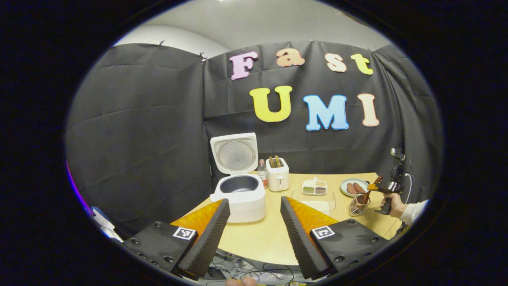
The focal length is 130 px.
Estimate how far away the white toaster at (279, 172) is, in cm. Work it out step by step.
Physical size ≈ 14.3 cm
Edge pixels: (266, 175), (289, 171)
Size in the image = √((289 − 266)² + (175 − 171)²) = 23 px
Distance from the camera = focal length × physical size / size in the image = 130 × 14.3 / 23 = 80.8 cm
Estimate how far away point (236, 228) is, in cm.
48.8
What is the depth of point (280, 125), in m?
1.023
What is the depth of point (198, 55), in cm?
103.9
